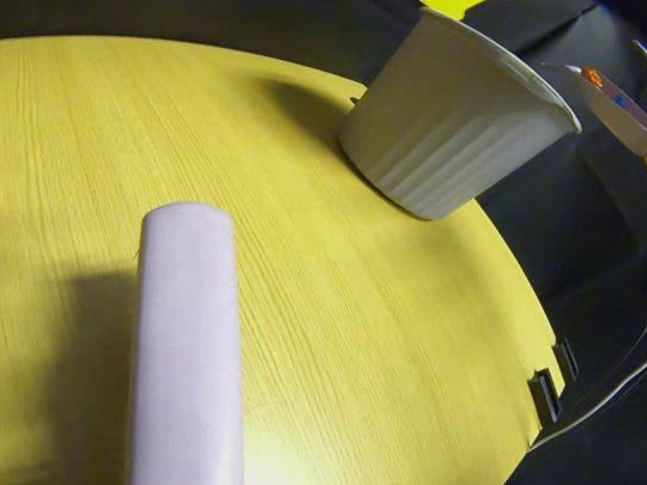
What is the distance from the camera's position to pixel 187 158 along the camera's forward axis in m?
0.287

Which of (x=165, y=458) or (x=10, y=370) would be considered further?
(x=10, y=370)

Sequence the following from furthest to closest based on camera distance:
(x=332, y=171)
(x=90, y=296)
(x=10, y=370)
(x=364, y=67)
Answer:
(x=364, y=67) > (x=332, y=171) > (x=90, y=296) > (x=10, y=370)

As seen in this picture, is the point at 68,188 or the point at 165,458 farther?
the point at 68,188

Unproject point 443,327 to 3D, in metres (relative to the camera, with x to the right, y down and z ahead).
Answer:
(0.119, 0.082, 0.347)

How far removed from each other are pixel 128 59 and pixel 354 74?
44.2 cm

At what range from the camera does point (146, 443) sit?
83 millimetres

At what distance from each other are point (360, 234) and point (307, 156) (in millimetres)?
108

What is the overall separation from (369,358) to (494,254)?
0.365 m

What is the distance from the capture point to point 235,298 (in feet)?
0.430

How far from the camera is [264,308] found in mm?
238

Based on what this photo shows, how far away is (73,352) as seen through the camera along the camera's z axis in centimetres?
15.1

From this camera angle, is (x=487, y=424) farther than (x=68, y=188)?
Yes

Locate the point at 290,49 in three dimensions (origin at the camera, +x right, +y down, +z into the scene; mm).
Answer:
(-18, -364, 567)

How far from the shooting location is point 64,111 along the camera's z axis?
0.252 metres

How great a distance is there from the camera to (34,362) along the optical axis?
135 millimetres

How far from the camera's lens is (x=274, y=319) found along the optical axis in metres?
0.237

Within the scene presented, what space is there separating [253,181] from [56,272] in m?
0.181

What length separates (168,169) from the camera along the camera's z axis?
0.269 meters

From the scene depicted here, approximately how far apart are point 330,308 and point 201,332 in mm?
167

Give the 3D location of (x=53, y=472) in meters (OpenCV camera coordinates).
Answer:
(-0.114, 0.115, 0.108)

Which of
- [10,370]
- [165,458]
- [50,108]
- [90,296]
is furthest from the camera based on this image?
[50,108]

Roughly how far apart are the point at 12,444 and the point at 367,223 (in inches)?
13.39
